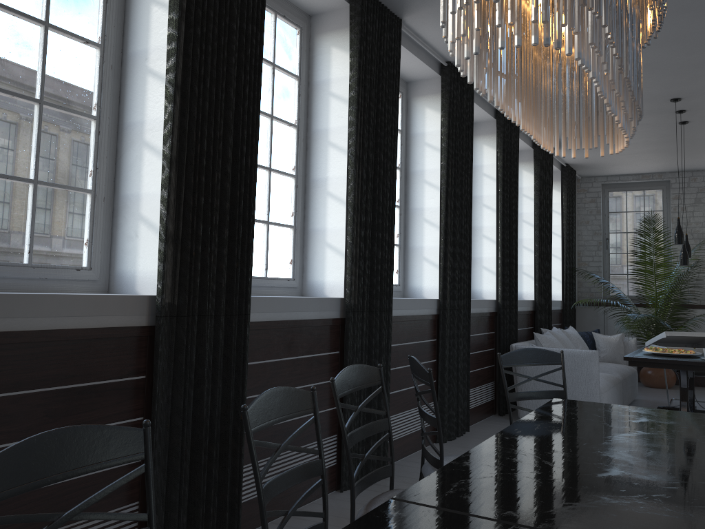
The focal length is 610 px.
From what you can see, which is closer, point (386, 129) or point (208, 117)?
point (208, 117)

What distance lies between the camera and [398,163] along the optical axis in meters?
5.48

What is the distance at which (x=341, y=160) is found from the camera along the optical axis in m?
4.09

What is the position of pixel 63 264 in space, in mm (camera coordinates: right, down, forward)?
(-1275, 107, 2693)

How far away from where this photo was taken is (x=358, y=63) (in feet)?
13.2

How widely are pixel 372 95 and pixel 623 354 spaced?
5353 mm

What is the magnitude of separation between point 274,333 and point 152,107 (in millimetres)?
1348

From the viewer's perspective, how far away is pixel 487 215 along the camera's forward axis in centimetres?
674

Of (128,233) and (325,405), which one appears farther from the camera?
(325,405)

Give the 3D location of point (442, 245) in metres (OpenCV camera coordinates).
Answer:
(0.78, 0.05, 5.27)

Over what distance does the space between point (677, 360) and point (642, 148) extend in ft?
12.1

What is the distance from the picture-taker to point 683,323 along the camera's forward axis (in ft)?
29.1

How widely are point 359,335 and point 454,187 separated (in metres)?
2.03

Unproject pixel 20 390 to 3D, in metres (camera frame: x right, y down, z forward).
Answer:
(-1.17, 0.53, 2.15)

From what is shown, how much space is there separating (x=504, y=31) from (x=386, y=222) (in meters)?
3.24

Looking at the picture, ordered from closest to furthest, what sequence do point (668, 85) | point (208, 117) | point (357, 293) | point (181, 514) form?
point (181, 514), point (208, 117), point (357, 293), point (668, 85)

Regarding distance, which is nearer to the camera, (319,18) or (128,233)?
(128,233)

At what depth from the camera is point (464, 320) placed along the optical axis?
5.61 meters

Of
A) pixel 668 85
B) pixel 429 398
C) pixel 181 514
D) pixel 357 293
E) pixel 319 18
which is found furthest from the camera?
pixel 668 85

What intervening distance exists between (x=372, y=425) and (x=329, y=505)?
54.1 inches

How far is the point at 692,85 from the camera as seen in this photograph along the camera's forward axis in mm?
5844

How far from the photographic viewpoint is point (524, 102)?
5.31ft

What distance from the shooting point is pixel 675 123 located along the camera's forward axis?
7124 mm
